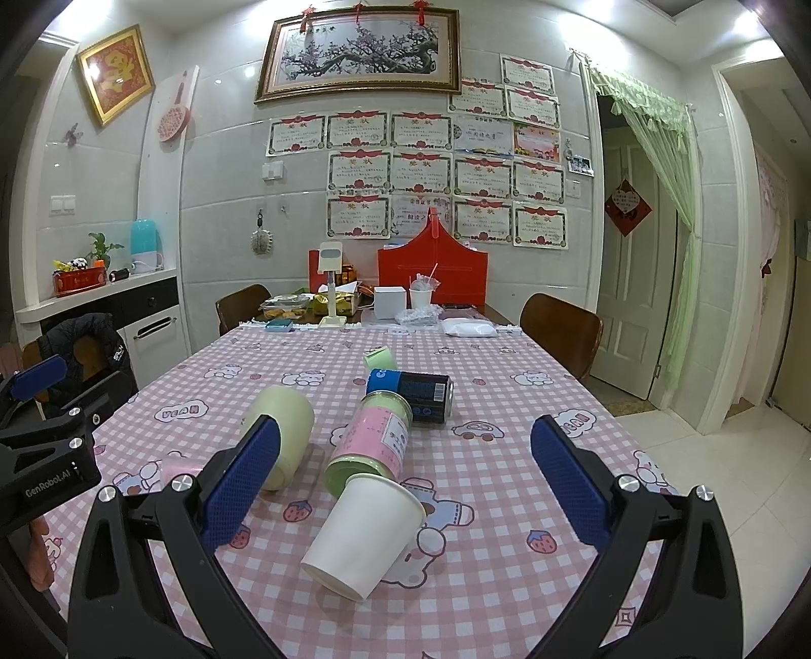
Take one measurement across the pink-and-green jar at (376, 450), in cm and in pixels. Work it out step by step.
Physical size ≈ 6.3 cm
Edge pixels: (343, 434), (403, 463)
Size in pixels = √((403 − 343)² + (463 − 434)²) = 67 px
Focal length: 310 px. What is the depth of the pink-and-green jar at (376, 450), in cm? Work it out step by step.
Distance from the camera = focal length × physical size ÷ size in pixels = 310 × 6.3 ÷ 67 = 29.1 cm
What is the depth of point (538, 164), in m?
1.20
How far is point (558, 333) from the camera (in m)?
0.85
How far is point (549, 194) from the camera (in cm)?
124.4
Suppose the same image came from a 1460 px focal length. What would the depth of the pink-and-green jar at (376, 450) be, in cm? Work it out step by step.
Distance from the camera = focal length × physical size ÷ size in pixels = 1460 × 6.3 ÷ 67 = 137.3 cm
